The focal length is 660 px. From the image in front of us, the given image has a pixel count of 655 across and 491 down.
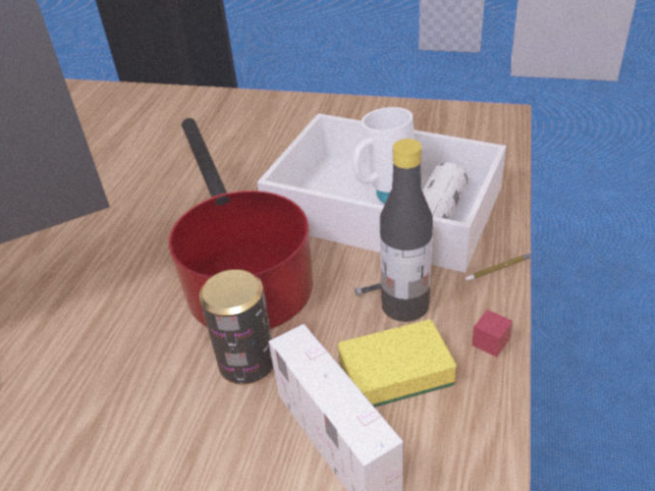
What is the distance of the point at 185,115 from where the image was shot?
4.059 ft

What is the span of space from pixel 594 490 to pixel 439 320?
1012 millimetres

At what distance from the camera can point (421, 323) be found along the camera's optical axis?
756 mm

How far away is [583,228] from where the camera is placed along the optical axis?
226.6 centimetres

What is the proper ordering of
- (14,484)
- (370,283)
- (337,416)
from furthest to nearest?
(370,283) → (14,484) → (337,416)

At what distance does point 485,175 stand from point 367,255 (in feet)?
0.766

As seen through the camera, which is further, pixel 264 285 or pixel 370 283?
pixel 370 283

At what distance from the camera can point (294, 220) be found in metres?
0.866

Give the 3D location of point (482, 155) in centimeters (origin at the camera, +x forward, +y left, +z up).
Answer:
(97.1, -22.8, 13.2)

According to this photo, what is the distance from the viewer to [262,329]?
712 mm

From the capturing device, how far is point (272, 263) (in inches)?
35.42

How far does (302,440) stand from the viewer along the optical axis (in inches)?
27.20

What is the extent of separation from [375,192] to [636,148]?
200.4 centimetres

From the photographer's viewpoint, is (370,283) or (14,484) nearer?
(14,484)

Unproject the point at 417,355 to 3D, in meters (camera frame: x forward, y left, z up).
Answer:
(0.720, -0.098, -0.120)

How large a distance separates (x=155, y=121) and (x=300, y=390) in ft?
2.453

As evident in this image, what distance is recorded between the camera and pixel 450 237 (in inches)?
33.05
